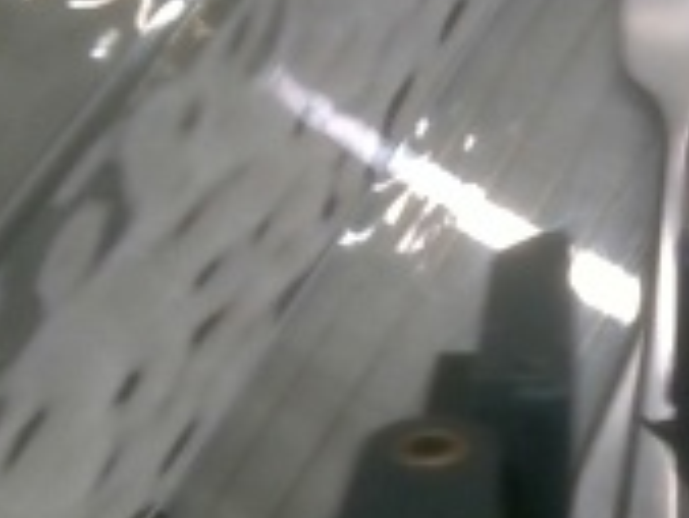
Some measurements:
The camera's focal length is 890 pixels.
> Range to the metal fork at <682, 18>?
roughly 15.7 cm
> Let me know the depth of point <83, 385>.
roughly 12.2 cm
> depth from camera for point <409, 405>
roughly 15.8 cm
